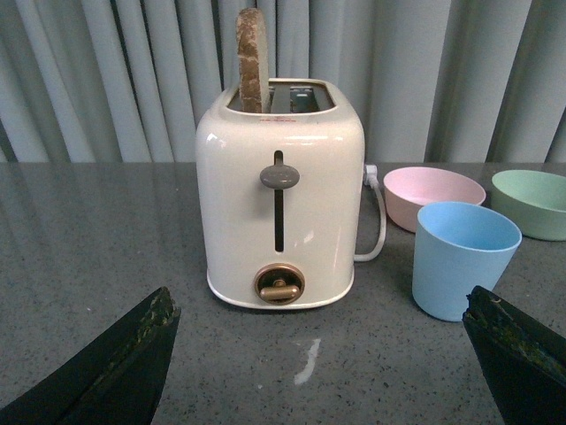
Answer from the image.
**Question:** What is the lateral distance, with direction, from the gripper tips to the bread slice?
**Answer:** About 34 mm left.

**Question:** Is the toaster left or right of the robot hand?
**Answer:** Left!

**Question:** Let me know the depth of the bread slice.
**Answer:** The depth is 277 mm.

